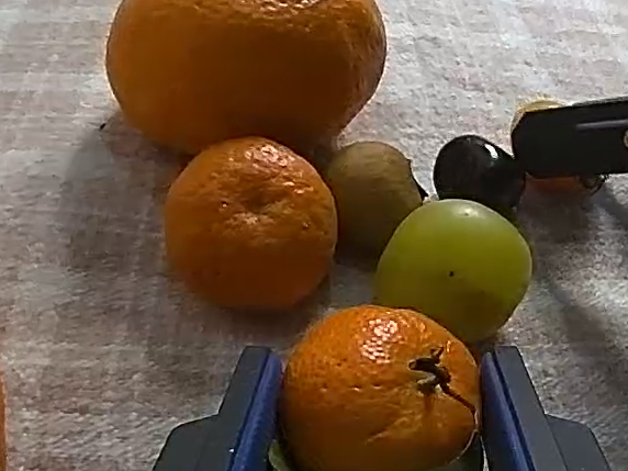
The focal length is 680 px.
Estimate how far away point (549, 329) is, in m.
0.155
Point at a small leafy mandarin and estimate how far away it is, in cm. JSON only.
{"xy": [379, 396], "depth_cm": 9.8}
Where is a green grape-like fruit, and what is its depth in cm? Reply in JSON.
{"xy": [452, 270], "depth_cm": 13.6}
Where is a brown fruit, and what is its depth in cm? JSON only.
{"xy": [373, 193], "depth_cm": 15.7}
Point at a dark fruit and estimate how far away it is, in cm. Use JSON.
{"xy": [474, 171], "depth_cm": 16.9}
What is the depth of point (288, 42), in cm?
14.9
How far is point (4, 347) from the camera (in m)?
0.128
